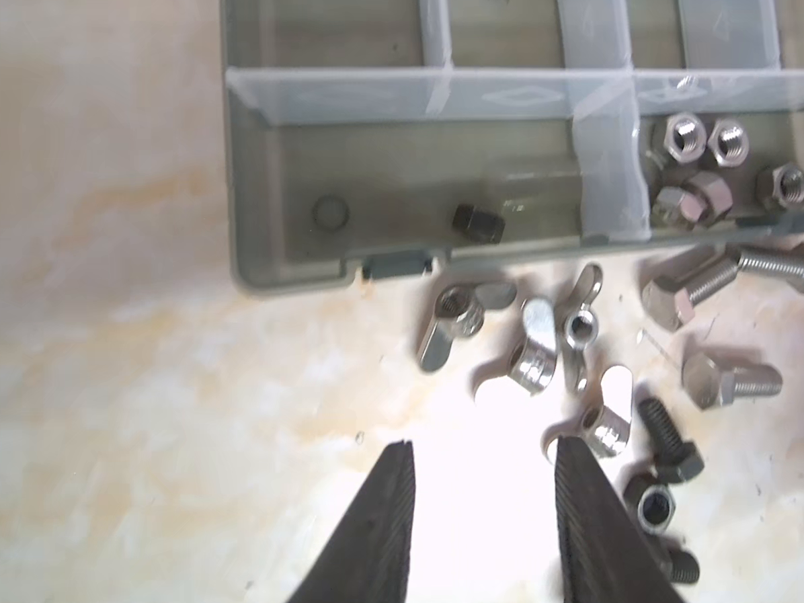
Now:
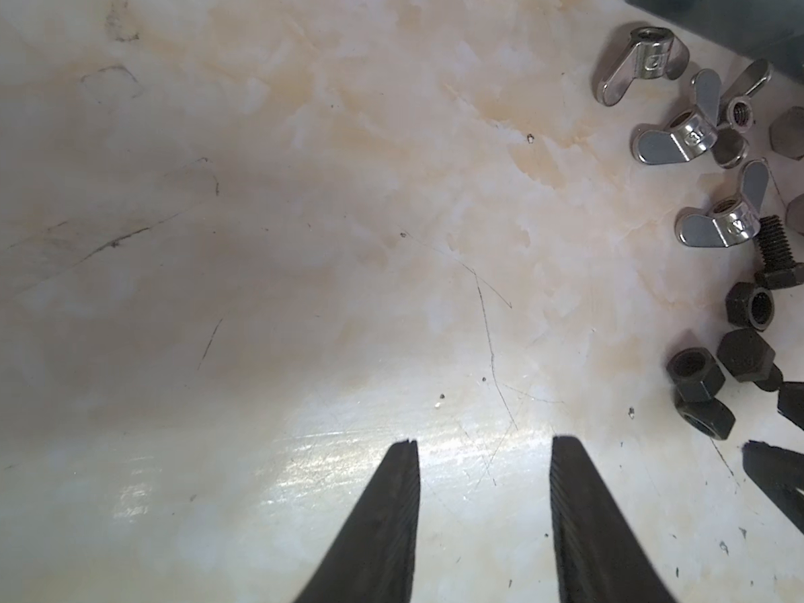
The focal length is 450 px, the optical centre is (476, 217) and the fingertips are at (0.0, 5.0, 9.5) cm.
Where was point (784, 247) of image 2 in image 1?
[672, 432]
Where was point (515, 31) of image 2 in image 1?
[321, 341]
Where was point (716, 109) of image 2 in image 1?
[551, 333]
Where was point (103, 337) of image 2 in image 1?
out of view
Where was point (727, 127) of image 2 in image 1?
[568, 347]
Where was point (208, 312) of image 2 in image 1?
out of view
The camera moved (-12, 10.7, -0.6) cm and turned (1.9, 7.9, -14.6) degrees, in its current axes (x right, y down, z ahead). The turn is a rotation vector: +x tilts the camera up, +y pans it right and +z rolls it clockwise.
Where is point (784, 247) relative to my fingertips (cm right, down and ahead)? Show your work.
In image 1: (672, 432)
Lens distortion: small
With the camera's turn undone = (672, 432) rotated by (-1.9, -7.9, 14.6) degrees = (546, 475)
Disparity in x = 546 - 784 = -238 px
Pixels from centre = 546 - 476 = 70 px
Depth = (focal length * move right - pixels from centre * move ahead) / disparity = (450 * (-12) - 70 * (-0.6)) / (-238) = (-5400 - (-42)) / (-238) = -5358 / (-238) = 22.5 cm
Right of the camera = (x - centre x) * depth / focal length = (784 - 476) * 22.5 / 450 = 15.4 cm
Down from the camera = (y - centre y) * depth / focal length = (247 - 217) * 22.5 / 450 = 1.5 cm
Offset = (right, down, depth) - fingertips = (15.4, 1.5, 22.5) - (0.0, 5.0, 9.5) = (15.4, -3.5, 13.0) cm
Between the fingers? no
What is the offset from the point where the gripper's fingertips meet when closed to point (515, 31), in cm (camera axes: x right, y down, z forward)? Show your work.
In image 1: (321, 341)
Lens distortion: small
With the camera's turn undone = (321, 341) rotated by (-1.9, -7.9, 14.6) degrees = (216, 311)
Disparity in x = 216 - 515 = -299 px
Pixels from centre = 216 - 476 = -260 px
Depth = (focal length * move right - pixels from centre * move ahead) / disparity = (450 * (-12) - (-260) * (-0.6)) / (-299) = (-5400 - 156) / (-299) = -5556 / (-299) = 18.6 cm
Right of the camera ≈ 1.6 cm
Down from the camera ≈ -7.2 cm
Offset = (right, down, depth) - fingertips = (1.6, -7.2, 18.6) - (0.0, 5.0, 9.5) = (1.6, -12.2, 9.1) cm
Between the fingers? no
